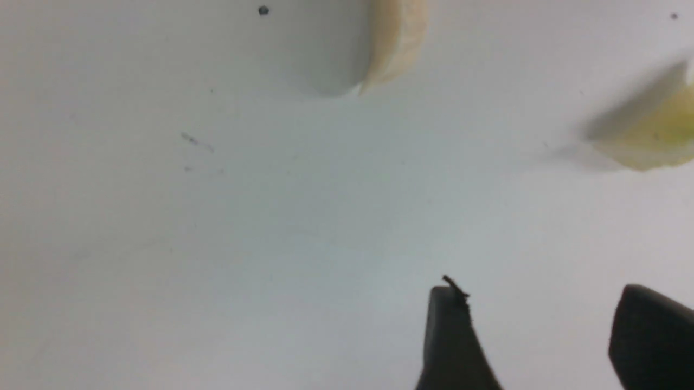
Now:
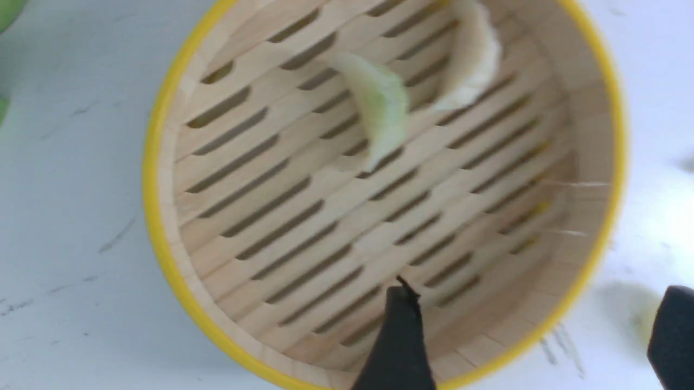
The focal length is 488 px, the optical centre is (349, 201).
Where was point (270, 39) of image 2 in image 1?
out of view
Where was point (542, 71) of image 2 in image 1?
out of view
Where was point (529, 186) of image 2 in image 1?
out of view
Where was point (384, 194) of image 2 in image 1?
out of view
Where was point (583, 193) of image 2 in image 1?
out of view
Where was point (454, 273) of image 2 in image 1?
out of view
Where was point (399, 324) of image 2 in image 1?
on the gripper
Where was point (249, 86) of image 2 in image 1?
out of view
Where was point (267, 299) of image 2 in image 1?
out of view
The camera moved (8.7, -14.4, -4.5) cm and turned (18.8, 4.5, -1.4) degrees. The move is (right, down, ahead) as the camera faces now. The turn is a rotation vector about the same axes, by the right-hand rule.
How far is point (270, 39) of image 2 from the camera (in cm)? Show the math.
In image 1: out of view, so can't triangulate
Depth by eye ≈ 24.1 cm
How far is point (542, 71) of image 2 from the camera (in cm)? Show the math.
In image 1: out of view, so can't triangulate
Depth by eye ≈ 25.3 cm
